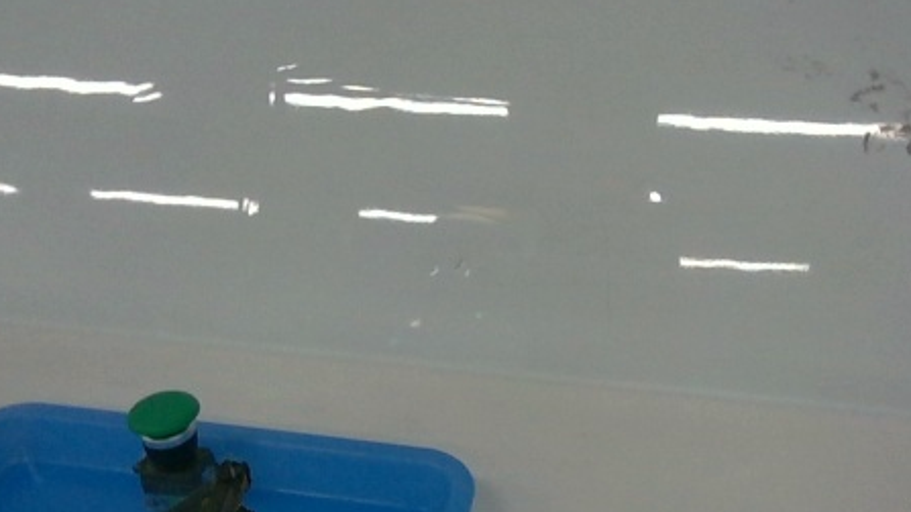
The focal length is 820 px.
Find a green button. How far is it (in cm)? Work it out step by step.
Location: (162, 415)
Opposite edges: (129, 415), (196, 415)
Span in pixels = 196 - 129 = 67 px
Real span ≈ 3.8 cm
Depth = focal length · real span / span in pixels = 820 · 3.8 / 67 = 46.5 cm
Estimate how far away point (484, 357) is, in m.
0.634
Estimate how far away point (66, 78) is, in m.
0.651
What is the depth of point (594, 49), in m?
0.590
